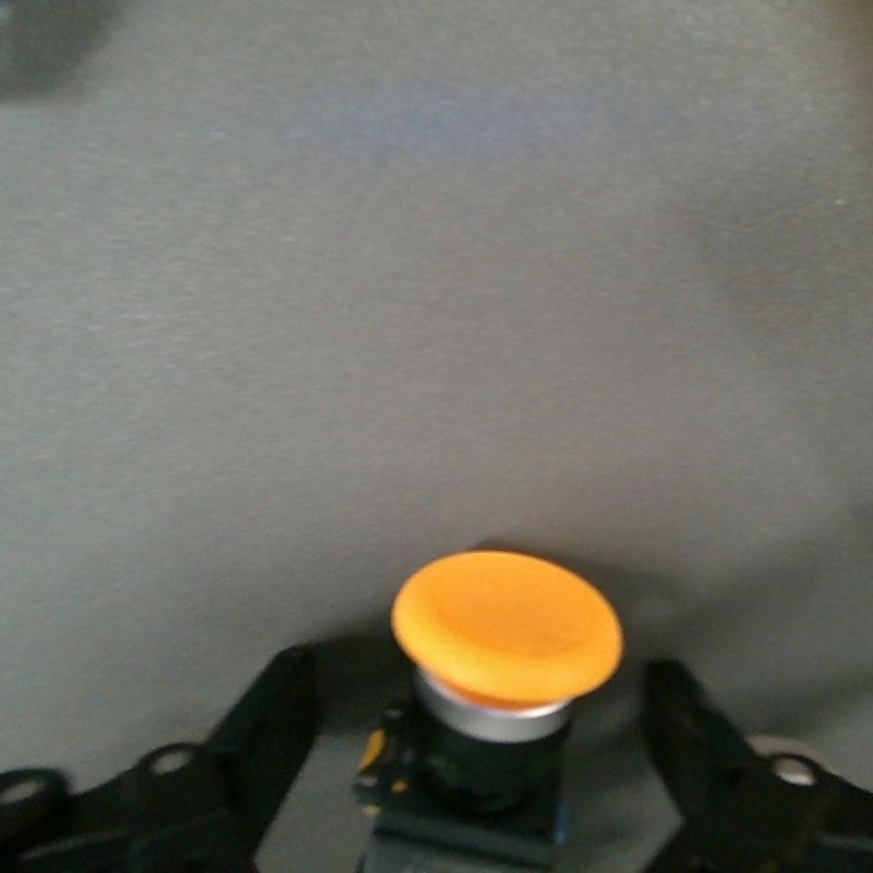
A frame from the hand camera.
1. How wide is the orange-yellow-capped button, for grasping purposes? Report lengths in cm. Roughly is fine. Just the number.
4
